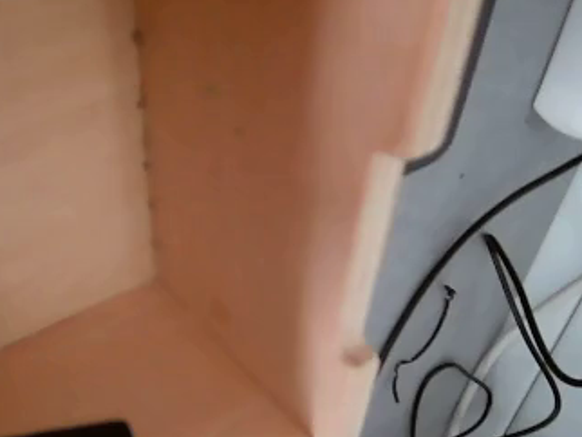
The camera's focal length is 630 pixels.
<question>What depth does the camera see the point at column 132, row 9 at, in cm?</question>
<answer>Roughly 20.3 centimeters from the viewpoint.</answer>
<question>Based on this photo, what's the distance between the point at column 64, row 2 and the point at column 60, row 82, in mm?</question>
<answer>Best guess: 24 millimeters.</answer>
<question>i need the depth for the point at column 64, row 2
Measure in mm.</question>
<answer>The depth is 186 millimeters.</answer>
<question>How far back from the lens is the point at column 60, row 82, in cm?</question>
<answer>About 19.6 centimeters from the camera.</answer>
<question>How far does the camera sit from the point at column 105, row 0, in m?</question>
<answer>Maybe 0.195 meters.</answer>
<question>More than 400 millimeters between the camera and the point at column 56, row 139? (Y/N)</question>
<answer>N</answer>
